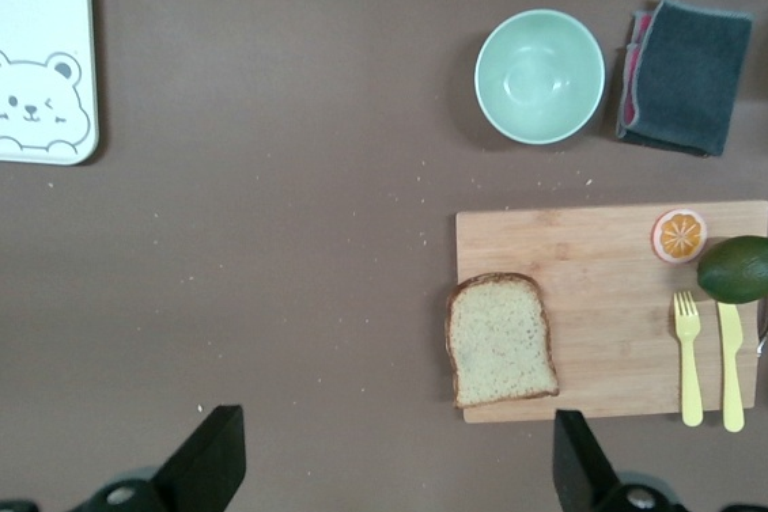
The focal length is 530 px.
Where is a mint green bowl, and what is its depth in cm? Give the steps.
Position in the image: (538, 72)
Edge pixels: (539, 10), (539, 143)
Span in pixels = 143 − 10 = 133 px
Actual span ≈ 12.0 cm
Distance = focal length × actual span ÷ span in pixels = 530 × 12.0 ÷ 133 = 47.8 cm
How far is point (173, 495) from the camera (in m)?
0.11
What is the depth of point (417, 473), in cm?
61.1
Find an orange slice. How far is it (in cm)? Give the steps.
Position in the image: (681, 228)
Edge pixels: (676, 209), (683, 263)
Span in pixels = √((683 − 676)² + (263 − 209)²) = 54 px
Actual span ≈ 5.8 cm
Distance = focal length × actual span ÷ span in pixels = 530 × 5.8 ÷ 54 = 56.9 cm
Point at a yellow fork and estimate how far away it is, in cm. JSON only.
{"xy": [687, 319], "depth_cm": 55.5}
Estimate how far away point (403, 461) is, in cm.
60.8
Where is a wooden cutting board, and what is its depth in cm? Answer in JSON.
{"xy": [608, 289], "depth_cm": 56.0}
